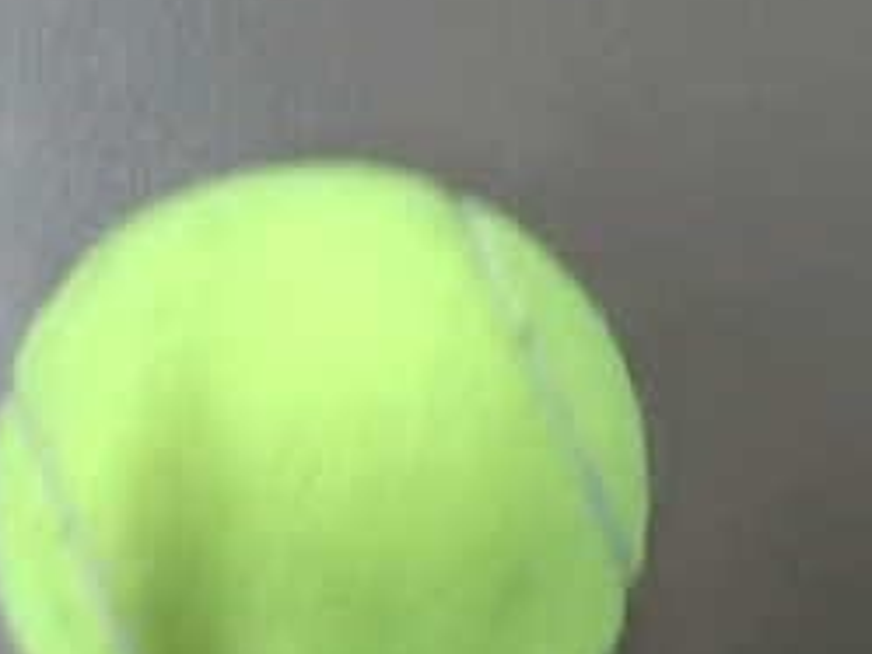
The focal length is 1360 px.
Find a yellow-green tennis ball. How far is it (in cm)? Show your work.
Location: (316, 463)
Edges: (13, 391), (621, 594)
Apparent span = sqrt((621 - 13)^2 + (594 - 391)^2) = 641 px
Actual span: about 6.7 cm
Distance = focal length * actual span / apparent span = 1360 * 6.7 / 641 = 14.2 cm
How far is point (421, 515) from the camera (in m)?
0.136
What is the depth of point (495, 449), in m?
0.137
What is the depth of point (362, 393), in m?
0.136
